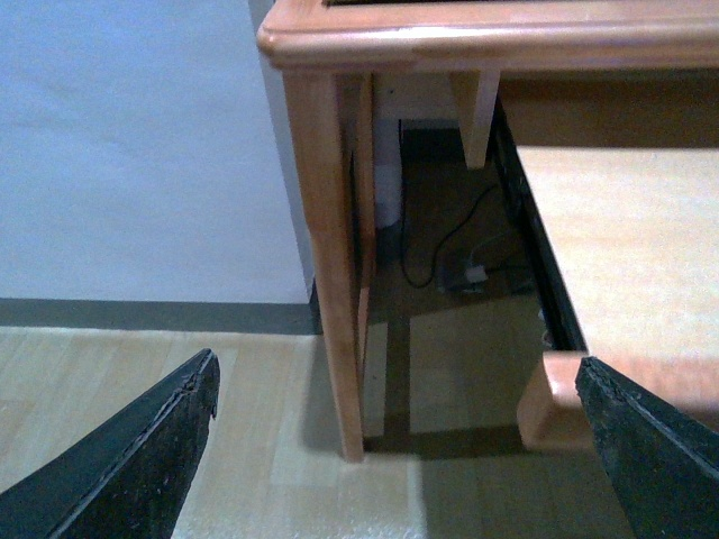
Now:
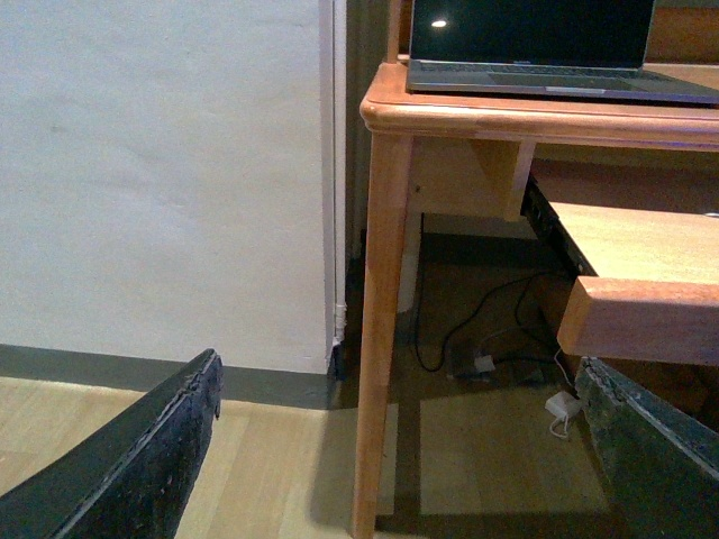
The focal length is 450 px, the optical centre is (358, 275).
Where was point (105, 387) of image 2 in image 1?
[91, 329]
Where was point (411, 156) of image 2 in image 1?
[340, 95]
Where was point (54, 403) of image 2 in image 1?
[44, 349]
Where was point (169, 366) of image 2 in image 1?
[151, 306]
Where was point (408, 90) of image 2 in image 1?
[325, 2]
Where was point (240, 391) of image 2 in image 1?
[227, 323]
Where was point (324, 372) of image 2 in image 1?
[306, 301]
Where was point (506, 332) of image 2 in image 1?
[500, 236]
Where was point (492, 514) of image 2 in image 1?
[480, 429]
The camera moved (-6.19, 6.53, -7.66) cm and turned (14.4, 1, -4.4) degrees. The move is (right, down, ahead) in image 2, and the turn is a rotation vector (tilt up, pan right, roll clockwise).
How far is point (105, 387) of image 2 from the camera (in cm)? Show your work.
Match in image 1: (91, 329)
Lens distortion: small
Corrected for the turn = (91, 329) rotated by (-14.4, -1, 4.4) degrees = (56, 428)
Disparity in x = 56 − 105 = -49 px
Pixels from centre = 56 − 358 = -302 px
Depth = (focal length × move right − pixels from centre × move ahead) / disparity = (450 × (-6.19) − (-302) × (-7.66)) / (-49) = (-2785.5 − 2313.32) / (-49) = -5098.82 / (-49) = 104.1 cm
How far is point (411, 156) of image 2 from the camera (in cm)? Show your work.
Match in image 1: (340, 95)
Lens distortion: small
Corrected for the turn = (340, 95) rotated by (-14.4, -1, 4.4) degrees = (342, 215)
Disparity in x = 342 − 411 = -69 px
Pixels from centre = 342 − 358 = -16 px
Depth = (focal length × move right − pixels from centre × move ahead) / disparity = (450 × (-6.19) − (-16) × (-7.66)) / (-69) = (-2785.5 − 122.56) / (-69) = -2908.06 / (-69) = 42.1 cm
